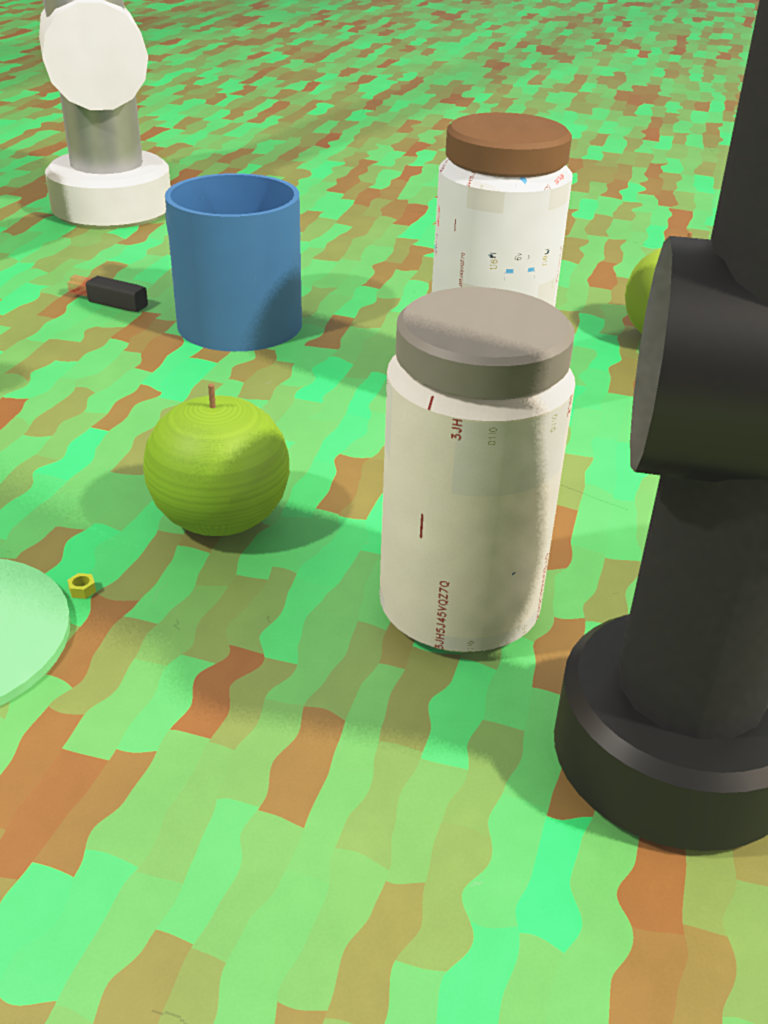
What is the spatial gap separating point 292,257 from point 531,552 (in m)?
0.288

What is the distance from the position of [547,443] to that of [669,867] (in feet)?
0.451

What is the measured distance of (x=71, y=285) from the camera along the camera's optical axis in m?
0.637

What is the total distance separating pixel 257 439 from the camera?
1.363 feet

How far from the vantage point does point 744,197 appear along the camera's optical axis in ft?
0.764

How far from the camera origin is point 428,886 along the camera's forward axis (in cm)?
30.4

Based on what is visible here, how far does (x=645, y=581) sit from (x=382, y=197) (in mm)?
594

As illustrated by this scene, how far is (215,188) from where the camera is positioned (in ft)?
1.978

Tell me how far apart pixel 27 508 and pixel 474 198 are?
24.5 centimetres

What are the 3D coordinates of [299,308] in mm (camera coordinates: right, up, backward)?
(-50, 121, -605)

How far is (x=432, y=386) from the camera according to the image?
0.325m

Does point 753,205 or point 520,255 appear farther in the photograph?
point 520,255

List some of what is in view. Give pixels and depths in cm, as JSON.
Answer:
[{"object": "jar", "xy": [473, 464], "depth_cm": 33.2}, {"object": "plug", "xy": [110, 292], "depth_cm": 62.5}]

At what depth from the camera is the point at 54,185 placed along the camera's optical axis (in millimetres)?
736

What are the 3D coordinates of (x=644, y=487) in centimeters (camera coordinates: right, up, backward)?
(12.4, 1.2, -48.4)

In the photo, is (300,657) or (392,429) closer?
(392,429)

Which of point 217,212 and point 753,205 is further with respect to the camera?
point 217,212

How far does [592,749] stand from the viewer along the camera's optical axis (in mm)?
314
